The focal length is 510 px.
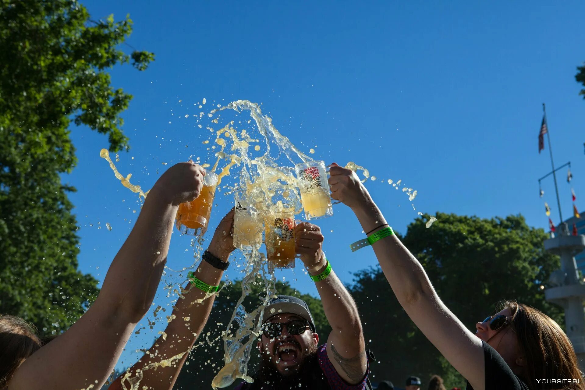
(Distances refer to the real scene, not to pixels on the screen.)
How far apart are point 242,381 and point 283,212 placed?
4.49 ft

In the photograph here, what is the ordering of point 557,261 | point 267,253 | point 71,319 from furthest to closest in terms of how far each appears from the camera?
point 557,261
point 71,319
point 267,253

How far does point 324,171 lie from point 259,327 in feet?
3.20

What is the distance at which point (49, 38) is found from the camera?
8.66 metres

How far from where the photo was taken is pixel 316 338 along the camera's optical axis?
3531 millimetres

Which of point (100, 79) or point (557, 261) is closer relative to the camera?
point (100, 79)

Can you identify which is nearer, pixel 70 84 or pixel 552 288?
pixel 70 84

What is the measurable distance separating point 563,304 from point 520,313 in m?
27.0

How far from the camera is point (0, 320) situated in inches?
90.0

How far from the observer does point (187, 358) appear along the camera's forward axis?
2803 millimetres

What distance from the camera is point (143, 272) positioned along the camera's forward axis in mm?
1743

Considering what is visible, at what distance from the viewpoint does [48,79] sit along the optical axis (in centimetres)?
880

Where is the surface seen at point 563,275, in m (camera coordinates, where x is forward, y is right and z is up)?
(25.28, 13.48, -4.01)

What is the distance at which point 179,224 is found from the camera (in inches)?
109

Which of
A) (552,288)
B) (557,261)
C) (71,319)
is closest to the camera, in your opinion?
(71,319)

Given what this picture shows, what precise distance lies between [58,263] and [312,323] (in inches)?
742

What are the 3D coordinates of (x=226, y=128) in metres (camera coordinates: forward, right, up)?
(3.20, -0.42, 0.42)

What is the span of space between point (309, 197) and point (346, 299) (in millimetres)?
655

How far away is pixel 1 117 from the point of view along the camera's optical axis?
28.1 feet

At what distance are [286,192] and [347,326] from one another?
0.85 metres

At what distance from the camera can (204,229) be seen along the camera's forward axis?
9.34 ft

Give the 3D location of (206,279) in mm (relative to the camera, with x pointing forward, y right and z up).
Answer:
(2781, -472, -462)

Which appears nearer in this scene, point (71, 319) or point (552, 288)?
point (71, 319)
